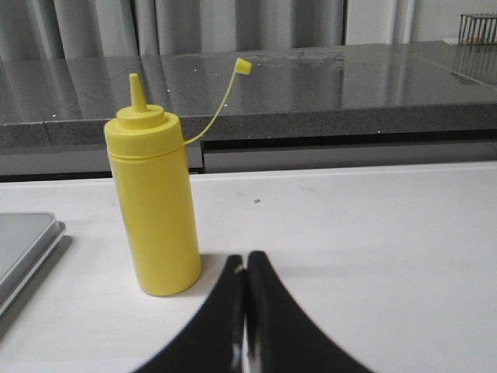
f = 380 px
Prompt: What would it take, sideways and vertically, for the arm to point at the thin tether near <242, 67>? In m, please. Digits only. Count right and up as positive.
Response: -0.007, 0.047

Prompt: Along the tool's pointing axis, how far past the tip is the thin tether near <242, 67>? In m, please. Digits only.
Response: 0.203

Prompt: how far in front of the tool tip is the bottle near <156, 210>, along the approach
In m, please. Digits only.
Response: 0.192

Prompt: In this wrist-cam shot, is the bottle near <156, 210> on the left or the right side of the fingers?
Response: left

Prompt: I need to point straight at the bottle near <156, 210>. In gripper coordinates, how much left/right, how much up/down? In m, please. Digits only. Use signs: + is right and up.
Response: -0.079, -0.068

